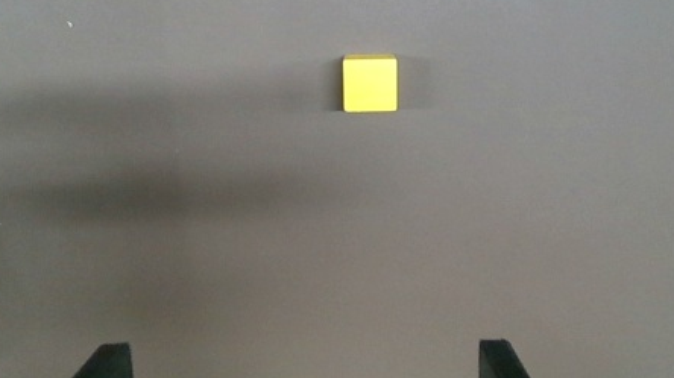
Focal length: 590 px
Aligning the claw with the block at pixel (x=369, y=75) in the gripper's own frame takes 3.7 cm to the right and 7.3 cm up.
The approach-axis offset between the TCP and the block at pixel (x=369, y=75) is 39.7 cm.
